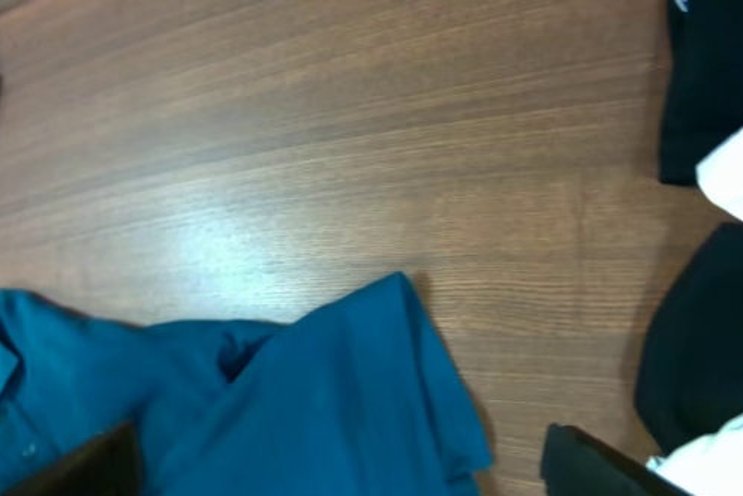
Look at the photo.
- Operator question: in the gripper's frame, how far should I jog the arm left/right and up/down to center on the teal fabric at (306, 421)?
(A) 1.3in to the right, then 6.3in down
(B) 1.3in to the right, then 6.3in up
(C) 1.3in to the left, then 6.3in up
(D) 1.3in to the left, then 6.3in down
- (D) 1.3in to the left, then 6.3in down
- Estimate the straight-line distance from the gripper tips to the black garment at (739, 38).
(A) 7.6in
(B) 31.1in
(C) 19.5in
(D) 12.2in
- (D) 12.2in
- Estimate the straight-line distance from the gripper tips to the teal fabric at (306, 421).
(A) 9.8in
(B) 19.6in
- (A) 9.8in
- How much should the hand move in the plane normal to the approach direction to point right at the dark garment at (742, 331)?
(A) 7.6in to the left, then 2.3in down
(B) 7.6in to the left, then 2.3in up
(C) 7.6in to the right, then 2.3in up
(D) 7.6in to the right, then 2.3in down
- (D) 7.6in to the right, then 2.3in down
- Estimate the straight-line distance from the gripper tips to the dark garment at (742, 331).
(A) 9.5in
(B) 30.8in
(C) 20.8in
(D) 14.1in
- (A) 9.5in
